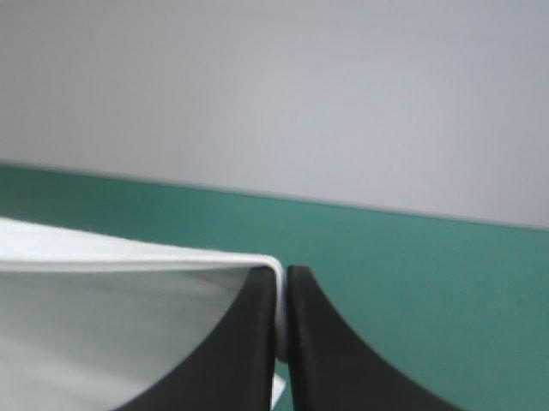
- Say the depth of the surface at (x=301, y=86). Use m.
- 0.614 meters or so.
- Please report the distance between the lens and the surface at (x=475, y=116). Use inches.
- Estimated at 23.7 inches.
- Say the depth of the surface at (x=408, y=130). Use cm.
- Somewhere near 58.9 centimeters.
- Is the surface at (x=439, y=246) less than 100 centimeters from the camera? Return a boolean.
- True
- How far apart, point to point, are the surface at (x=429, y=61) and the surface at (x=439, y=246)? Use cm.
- About 28.6 centimeters.
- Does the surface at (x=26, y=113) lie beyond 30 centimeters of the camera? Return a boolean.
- True
